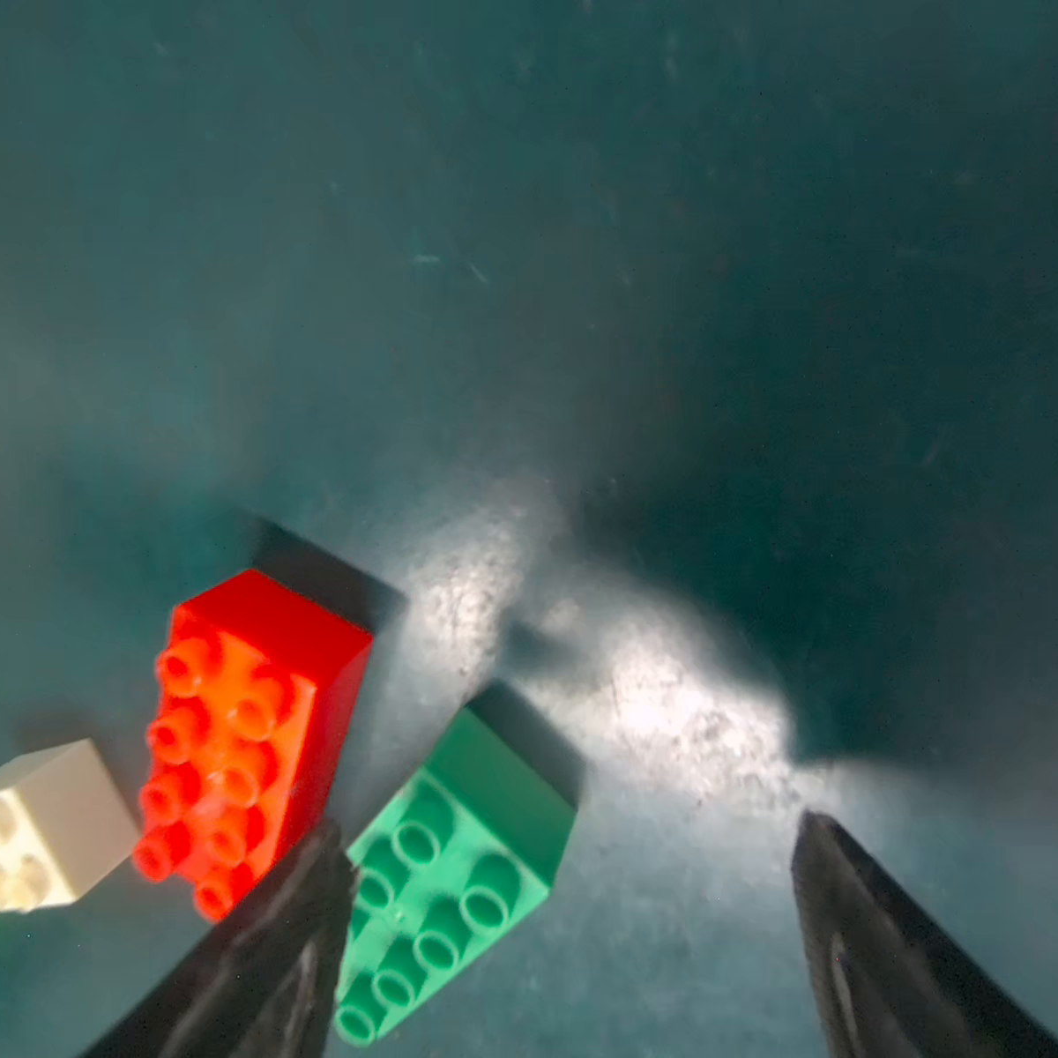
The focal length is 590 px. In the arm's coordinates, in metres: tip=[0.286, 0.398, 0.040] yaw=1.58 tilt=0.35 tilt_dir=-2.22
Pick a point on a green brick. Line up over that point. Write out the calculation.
Green brick: at (458, 853)
Where the gripper would land: (594, 746)
Offset right in the image ≈ -0.020 m
Offset up in the image ≈ -0.010 m
Image right, in the arm's axes = (cos(yaw), sin(yaw)) = (cos(1.58), sin(1.58)) = (-0.009, 1.000)
Image up, in the arm's axes = (-sin(yaw), cos(yaw)) = (-1.000, -0.009)
Move = offset right × image right + offset up × image up = -0.020 × (-0.009, 1.000) + (-0.010) × (-1.000, -0.009) = (0.010, -0.020) m
New position = tip + move = (0.286, 0.398) + (0.010, -0.020) = (0.296, 0.378) m
Length of the move = √(0.010² + (-0.020)²) = 0.022 m
Lined up already (within 0.02 m)? 0.022 ≥ 0.02, so no
